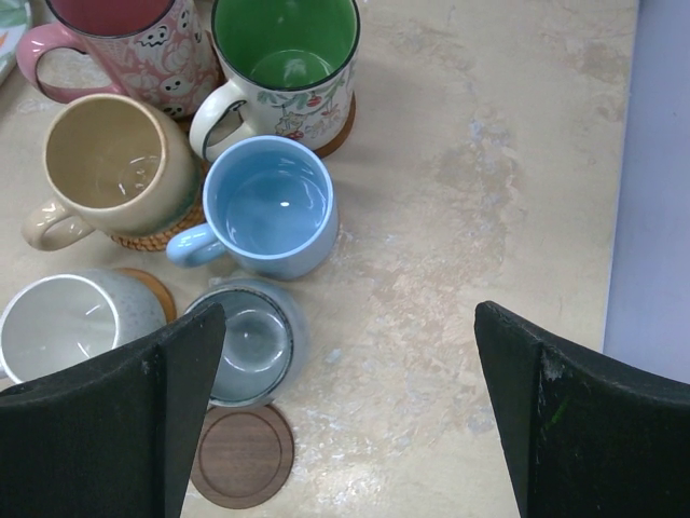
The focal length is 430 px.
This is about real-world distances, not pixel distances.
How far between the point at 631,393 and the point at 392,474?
13.46 inches

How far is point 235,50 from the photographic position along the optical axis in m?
0.327

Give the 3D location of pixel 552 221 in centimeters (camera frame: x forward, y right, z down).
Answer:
(41.1, 19.6, -4.2)

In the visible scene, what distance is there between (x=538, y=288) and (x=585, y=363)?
33.7 cm

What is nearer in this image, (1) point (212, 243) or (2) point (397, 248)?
(1) point (212, 243)

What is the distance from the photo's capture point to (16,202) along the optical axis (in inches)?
14.60

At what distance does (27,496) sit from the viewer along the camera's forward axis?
0.209 feet

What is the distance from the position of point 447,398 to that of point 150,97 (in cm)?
35.7

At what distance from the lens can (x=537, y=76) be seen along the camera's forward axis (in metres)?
0.430

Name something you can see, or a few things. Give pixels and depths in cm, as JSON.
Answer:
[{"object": "grey cup", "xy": [247, 339], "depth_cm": 36.0}]

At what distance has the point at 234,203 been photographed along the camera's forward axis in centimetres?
37.0

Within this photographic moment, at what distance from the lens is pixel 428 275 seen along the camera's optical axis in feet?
1.293

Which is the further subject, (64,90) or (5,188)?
(5,188)

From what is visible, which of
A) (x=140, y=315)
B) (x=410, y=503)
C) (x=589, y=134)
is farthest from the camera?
(x=589, y=134)

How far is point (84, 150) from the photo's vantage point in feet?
1.035

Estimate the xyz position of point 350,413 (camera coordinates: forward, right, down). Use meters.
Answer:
(0.373, -0.001, 0.131)

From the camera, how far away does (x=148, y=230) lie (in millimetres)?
318

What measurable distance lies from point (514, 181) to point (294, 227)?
21.8cm
